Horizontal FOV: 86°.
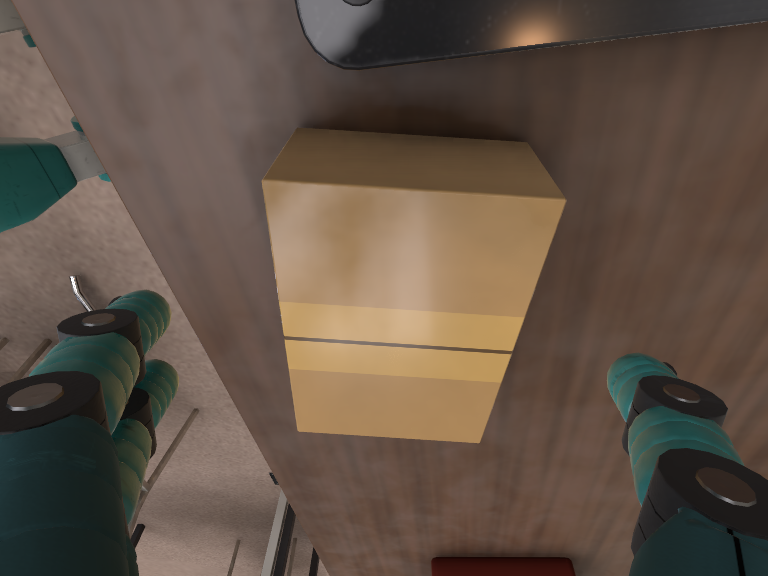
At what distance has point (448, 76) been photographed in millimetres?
177

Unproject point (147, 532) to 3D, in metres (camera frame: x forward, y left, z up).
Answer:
(2.807, 1.619, -1.673)

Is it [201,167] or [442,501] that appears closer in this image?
[201,167]

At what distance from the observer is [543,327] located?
266 millimetres

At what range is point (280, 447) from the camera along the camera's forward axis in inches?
14.55

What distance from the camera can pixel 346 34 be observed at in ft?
0.504

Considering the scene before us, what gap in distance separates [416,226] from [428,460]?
284 millimetres

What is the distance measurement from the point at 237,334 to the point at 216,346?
0.022m

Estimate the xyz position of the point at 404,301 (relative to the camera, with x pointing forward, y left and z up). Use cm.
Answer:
(17.9, -0.9, -0.6)

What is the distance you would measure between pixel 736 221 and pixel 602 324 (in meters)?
0.087

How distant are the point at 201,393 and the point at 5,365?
0.818m

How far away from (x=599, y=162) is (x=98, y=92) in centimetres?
23.6

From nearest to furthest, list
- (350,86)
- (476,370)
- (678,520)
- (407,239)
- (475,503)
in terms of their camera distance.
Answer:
(678,520) → (407,239) → (350,86) → (476,370) → (475,503)

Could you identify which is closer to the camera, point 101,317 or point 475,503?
point 101,317

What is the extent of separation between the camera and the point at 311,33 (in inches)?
6.06

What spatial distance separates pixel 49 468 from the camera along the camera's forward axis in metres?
0.053

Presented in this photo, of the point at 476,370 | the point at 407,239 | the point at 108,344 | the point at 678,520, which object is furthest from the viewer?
the point at 476,370

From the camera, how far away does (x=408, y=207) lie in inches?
5.93

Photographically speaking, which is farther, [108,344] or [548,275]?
[548,275]

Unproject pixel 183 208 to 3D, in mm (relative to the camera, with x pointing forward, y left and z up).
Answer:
(222, 109, 43)

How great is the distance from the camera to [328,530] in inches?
18.81

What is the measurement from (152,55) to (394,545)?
53.4 centimetres

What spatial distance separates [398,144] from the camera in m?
0.181
